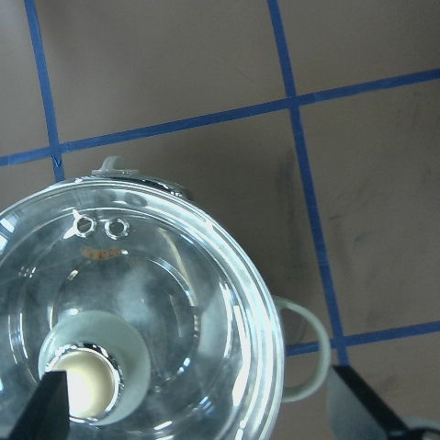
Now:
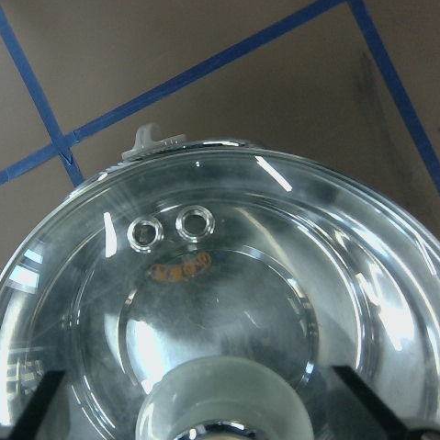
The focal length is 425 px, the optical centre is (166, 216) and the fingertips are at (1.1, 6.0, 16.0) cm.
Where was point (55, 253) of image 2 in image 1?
[25, 223]
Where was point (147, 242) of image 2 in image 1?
[84, 230]
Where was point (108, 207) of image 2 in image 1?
[68, 203]
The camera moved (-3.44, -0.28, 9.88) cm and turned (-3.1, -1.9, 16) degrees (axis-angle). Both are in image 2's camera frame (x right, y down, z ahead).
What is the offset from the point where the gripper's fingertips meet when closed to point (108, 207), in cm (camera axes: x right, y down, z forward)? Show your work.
In image 1: (68, 203)
Lens distortion: small
Without the rotation = (68, 203) rotated by (3.1, 1.9, -16) degrees = (79, 206)
Parallax in x = 79 - 108 = -29 px
Pixels from centre = 79 - 166 = -87 px
Depth = (focal length * move right - pixels from centre * move ahead) / parallax = (425 * (-3.44) - (-87) * 9.88) / (-29) = (-1462 - (-859.56)) / (-29) = -602.44 / (-29) = 20.8 cm
Right of the camera = (x - centre x) * depth / focal length = (108 - 166) * 20.8 / 425 = -2.8 cm
Down from the camera = (y - centre y) * depth / focal length = (207 - 216) * 20.8 / 425 = -0.4 cm
From the fingertips = (right, down, depth) - fingertips = (-2.8, -0.4, 20.8) - (1.1, 6.0, 16.0) = (-3.9, -6.4, 4.8) cm
Would the fingertips close on that exact spot? no
